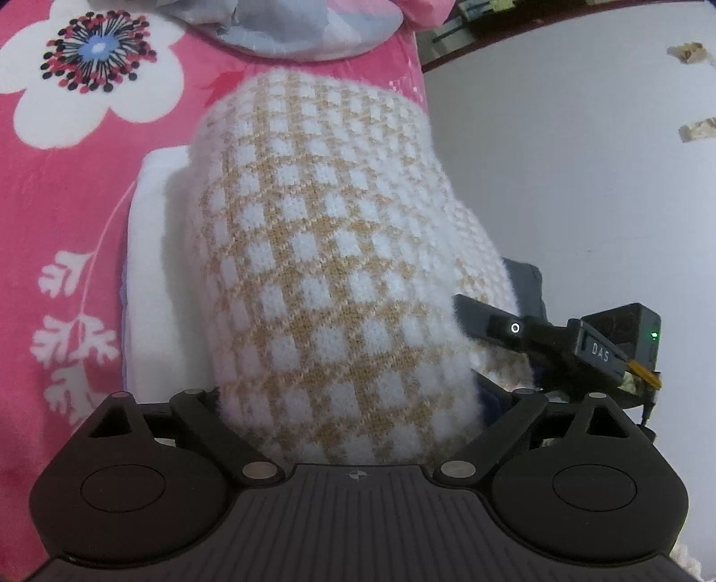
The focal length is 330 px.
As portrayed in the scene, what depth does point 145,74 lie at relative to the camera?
19.8 cm

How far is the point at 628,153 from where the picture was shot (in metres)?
1.001

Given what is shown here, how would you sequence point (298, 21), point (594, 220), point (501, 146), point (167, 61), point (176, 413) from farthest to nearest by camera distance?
point (501, 146)
point (594, 220)
point (298, 21)
point (167, 61)
point (176, 413)

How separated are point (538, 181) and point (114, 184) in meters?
1.562

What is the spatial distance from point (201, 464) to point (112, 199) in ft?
0.715

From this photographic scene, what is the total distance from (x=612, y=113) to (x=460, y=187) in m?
0.908

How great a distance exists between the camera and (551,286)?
49.28 inches

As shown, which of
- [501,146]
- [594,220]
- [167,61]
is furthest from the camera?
[501,146]

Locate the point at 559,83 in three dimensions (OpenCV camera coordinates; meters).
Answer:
(1.017, -1.058, 1.210)

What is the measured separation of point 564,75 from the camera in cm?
118.5

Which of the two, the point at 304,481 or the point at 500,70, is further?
the point at 500,70

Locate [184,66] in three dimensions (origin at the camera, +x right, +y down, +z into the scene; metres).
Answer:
(-0.162, -0.212, 0.226)

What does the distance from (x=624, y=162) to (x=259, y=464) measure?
1.629 meters

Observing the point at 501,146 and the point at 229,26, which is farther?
the point at 501,146

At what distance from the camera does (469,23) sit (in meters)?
2.116

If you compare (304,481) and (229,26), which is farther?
(229,26)

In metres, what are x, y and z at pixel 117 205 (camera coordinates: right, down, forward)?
(-0.175, -0.064, 0.190)

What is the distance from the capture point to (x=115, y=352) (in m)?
0.179

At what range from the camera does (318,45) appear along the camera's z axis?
31.6 cm

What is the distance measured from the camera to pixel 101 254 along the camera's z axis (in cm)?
18.0

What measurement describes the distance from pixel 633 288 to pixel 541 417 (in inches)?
54.89

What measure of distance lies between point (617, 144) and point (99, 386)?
1741 millimetres

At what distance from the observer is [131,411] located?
0.254 ft
